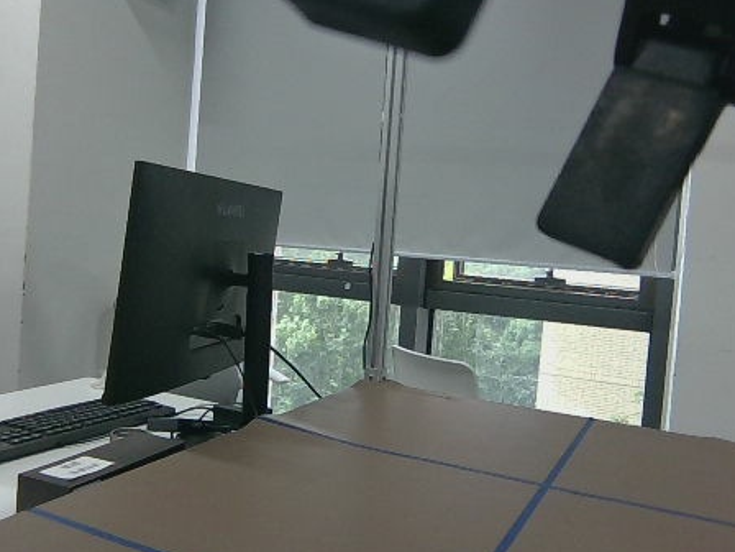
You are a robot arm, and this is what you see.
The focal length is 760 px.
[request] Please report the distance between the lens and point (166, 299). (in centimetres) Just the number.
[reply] 104.4
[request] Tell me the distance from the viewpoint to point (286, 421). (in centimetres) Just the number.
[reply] 107.3
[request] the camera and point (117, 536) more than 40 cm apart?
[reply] Yes.
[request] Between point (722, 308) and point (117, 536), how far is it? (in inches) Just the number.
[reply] 76.6
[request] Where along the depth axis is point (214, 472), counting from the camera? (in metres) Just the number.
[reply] 0.842
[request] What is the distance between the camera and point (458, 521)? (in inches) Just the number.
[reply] 30.1
